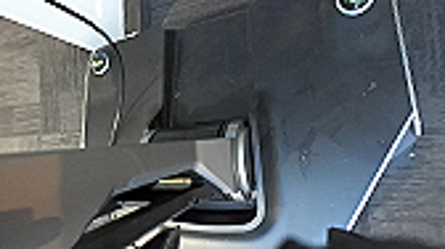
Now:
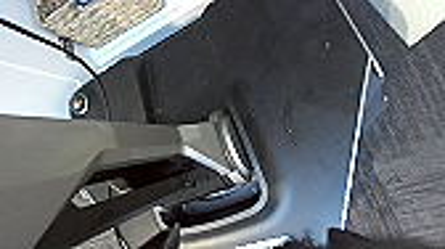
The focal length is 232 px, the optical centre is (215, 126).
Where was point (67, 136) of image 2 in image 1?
[84, 170]
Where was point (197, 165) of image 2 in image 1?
[205, 182]
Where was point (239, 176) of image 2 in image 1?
[241, 196]
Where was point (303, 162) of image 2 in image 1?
[307, 197]
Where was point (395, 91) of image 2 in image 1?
[421, 139]
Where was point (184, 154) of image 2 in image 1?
[195, 171]
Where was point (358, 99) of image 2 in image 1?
[386, 152]
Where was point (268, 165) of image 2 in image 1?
[272, 189]
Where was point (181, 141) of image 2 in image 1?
[196, 159]
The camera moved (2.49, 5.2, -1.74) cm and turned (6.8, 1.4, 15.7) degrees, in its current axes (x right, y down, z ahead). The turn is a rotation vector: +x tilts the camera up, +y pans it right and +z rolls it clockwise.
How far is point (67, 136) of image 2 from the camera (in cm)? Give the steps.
Same point in image 1: (84, 170)
Lens distortion: small
With the camera's turn undone = (84, 170) rotated by (-6.8, -1.4, -15.7) degrees = (93, 237)
Disparity in y = 237 − 136 = 101 px
Pixels from centre = 237 − 126 = 111 px
Depth = (focal length × move down − pixels from centre × move ahead) / disparity = (232 × 5.2 − 111 × (-1.74)) / 101 = (1206.4 − (-193.14)) / 101 = 1399.54 / 101 = 13.9 cm
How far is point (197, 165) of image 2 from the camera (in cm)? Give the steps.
Same point in image 1: (205, 182)
Lens distortion: small
With the camera's turn undone = (205, 182) rotated by (-6.8, -1.4, -15.7) degrees = (219, 213)
Disparity in y = 213 − 165 = 48 px
Pixels from centre = 213 − 126 = 87 px
Depth = (focal length × move down − pixels from centre × move ahead) / disparity = (232 × 5.2 − 87 × (-1.74)) / 48 = (1206.4 − (-151.38)) / 48 = 1357.78 / 48 = 28.3 cm
